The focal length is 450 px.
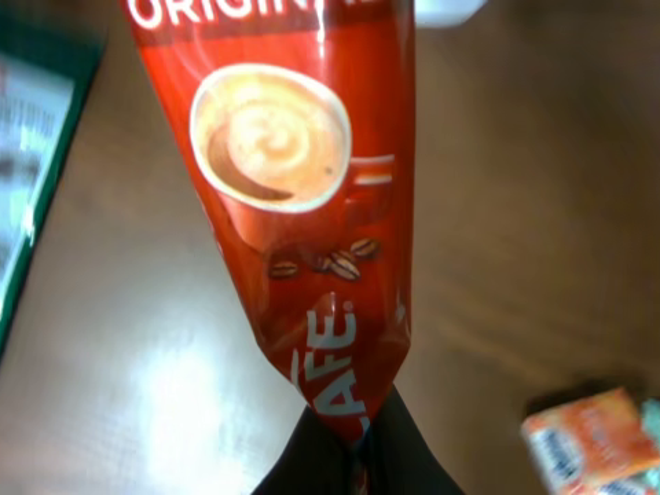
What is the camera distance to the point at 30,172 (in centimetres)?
30.8

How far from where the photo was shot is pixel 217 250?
32.5cm

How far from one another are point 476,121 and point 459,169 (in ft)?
0.118

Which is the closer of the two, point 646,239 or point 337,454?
point 337,454

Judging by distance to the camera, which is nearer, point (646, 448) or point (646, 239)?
point (646, 448)

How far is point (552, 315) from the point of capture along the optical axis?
328mm

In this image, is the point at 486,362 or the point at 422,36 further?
the point at 486,362

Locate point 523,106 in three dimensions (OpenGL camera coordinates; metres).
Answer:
(0.139, 0.101, -0.313)

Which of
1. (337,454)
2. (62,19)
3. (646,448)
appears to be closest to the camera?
(337,454)

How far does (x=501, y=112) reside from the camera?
1.030 feet

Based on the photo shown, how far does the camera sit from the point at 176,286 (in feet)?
1.075

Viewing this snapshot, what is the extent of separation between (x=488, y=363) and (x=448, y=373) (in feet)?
0.102

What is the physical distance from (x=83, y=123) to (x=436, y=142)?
0.249m

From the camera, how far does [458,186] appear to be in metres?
0.319

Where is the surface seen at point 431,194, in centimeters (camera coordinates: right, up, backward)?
(7.3, 3.8, -32.0)

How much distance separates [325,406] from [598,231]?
321 millimetres

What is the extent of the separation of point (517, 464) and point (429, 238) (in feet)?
0.622

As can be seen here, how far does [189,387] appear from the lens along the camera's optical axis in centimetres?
33.5

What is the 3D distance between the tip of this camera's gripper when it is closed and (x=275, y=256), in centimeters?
4.6

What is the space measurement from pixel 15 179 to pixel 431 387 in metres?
0.326

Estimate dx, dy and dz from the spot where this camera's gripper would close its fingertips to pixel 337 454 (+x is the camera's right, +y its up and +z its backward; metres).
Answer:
(-0.002, 0.005, 0.032)

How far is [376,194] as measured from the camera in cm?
6.2

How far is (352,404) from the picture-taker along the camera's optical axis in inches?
2.90

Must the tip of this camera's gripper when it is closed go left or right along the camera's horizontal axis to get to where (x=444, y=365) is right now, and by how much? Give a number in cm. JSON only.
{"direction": "right", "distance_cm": 8.3}

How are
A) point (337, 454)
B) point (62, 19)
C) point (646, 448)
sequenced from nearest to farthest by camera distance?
point (337, 454) < point (646, 448) < point (62, 19)

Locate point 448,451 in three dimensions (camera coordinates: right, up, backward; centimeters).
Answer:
(9.2, -15.7, -33.8)

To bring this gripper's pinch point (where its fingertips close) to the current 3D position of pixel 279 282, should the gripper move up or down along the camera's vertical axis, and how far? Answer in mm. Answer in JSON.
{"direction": "up", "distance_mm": 29}
